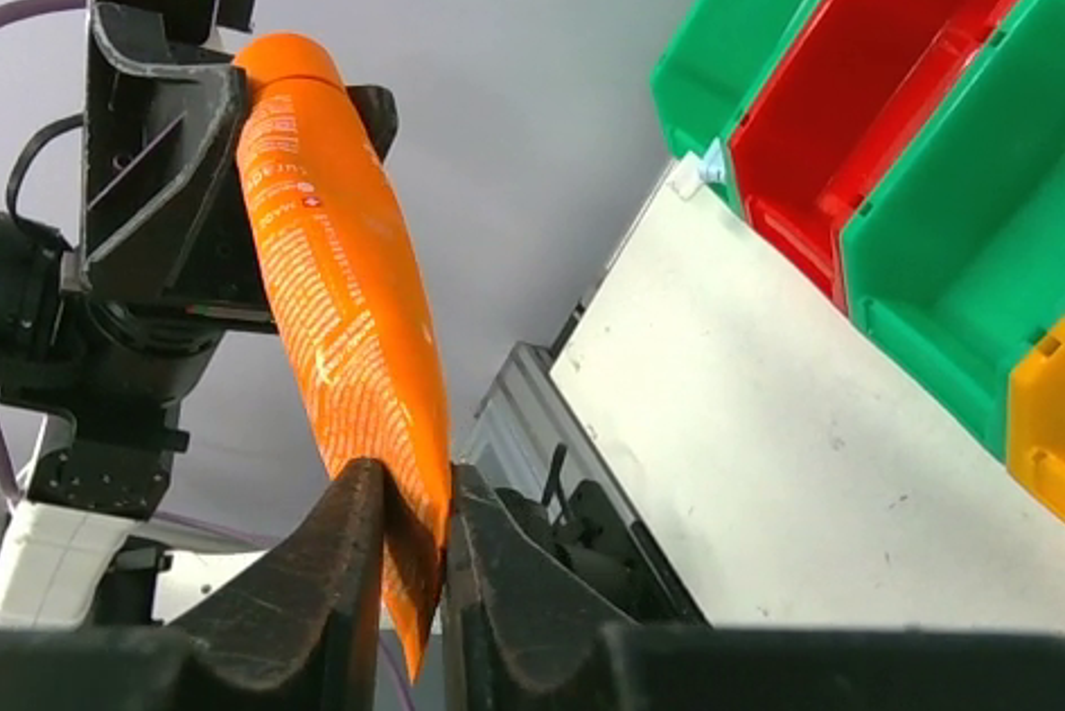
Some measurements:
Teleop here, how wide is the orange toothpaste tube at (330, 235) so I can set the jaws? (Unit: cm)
2.6
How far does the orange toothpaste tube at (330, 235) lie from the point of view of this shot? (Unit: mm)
165
